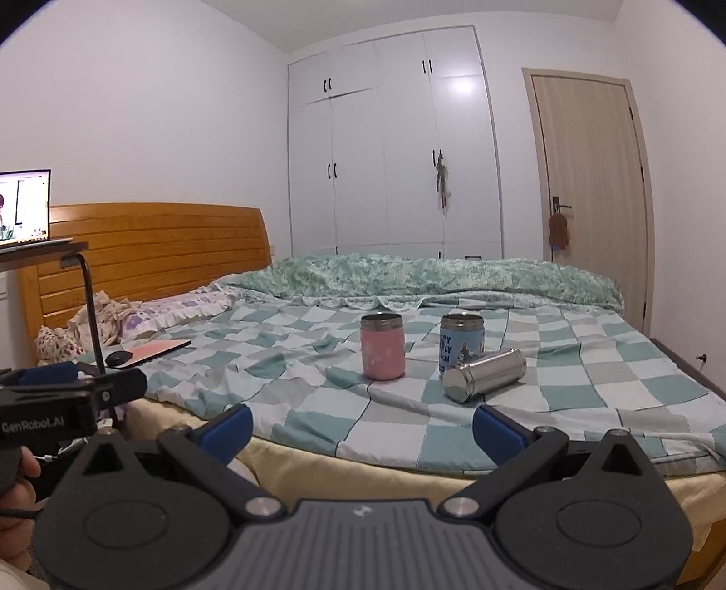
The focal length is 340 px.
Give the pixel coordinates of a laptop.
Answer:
(25, 209)

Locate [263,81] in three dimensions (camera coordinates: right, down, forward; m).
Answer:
(-0.865, -2.065, 2.203)

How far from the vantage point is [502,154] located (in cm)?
202.4

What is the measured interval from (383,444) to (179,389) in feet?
1.325

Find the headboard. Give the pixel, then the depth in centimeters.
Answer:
(150,245), 144.9 centimeters

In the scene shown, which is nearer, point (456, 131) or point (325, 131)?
point (456, 131)

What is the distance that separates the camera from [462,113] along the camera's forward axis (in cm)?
205.0

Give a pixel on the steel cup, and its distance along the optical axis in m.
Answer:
(484, 375), 0.506 m

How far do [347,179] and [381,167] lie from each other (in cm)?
29.7

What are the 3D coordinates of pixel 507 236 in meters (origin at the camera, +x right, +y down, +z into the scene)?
(0.982, -0.626, 2.160)

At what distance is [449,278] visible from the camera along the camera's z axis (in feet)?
4.150

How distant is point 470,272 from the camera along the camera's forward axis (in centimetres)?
125.2

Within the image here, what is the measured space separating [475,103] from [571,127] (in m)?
0.730

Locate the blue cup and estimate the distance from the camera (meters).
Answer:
(461, 343), 0.561 meters

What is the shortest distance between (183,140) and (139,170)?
0.397m

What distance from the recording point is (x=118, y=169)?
1.279 meters

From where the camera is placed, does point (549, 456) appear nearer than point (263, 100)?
Yes

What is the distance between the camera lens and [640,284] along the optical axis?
6.003ft

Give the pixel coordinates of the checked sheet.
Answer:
(318, 409)

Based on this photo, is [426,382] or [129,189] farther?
[129,189]

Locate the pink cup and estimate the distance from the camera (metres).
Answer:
[382, 346], 0.600 metres

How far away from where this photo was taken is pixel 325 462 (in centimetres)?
36.9

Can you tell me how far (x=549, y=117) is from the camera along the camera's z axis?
181.7 centimetres
